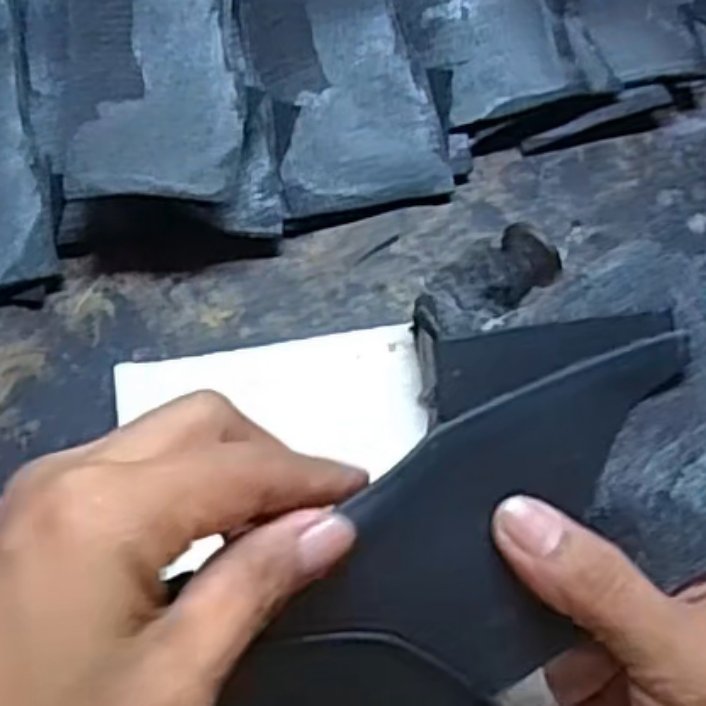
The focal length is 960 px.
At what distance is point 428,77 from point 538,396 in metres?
0.274

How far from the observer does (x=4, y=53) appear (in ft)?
1.533

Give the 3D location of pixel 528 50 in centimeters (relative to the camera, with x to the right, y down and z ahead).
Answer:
(8.9, -15.4, 48.4)

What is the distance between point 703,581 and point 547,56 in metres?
0.307

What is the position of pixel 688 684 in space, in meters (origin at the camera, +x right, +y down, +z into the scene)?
(0.079, 0.079, 0.240)

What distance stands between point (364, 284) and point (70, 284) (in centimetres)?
14.5

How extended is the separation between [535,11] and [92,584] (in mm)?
403

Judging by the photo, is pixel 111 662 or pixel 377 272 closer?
pixel 111 662

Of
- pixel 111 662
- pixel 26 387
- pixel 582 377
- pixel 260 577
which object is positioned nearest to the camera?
pixel 111 662

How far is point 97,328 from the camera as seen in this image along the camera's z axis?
45.0cm

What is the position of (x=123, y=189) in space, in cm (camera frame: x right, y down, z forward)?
(-10.3, -7.3, 41.9)

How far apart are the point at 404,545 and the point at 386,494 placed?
1.6cm

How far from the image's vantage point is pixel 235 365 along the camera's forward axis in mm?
420

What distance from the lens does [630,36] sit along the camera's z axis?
0.504 meters

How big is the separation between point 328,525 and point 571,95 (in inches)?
12.85

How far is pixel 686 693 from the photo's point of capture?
0.240 metres

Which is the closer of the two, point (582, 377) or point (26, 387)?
point (582, 377)

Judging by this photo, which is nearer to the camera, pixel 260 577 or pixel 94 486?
pixel 94 486

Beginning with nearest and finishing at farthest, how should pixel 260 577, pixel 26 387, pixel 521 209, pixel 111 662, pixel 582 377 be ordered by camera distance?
1. pixel 111 662
2. pixel 260 577
3. pixel 582 377
4. pixel 26 387
5. pixel 521 209

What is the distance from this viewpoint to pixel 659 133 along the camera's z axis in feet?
1.667

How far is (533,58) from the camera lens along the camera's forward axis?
0.484m

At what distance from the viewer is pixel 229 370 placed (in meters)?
0.419

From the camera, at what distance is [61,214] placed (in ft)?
1.513
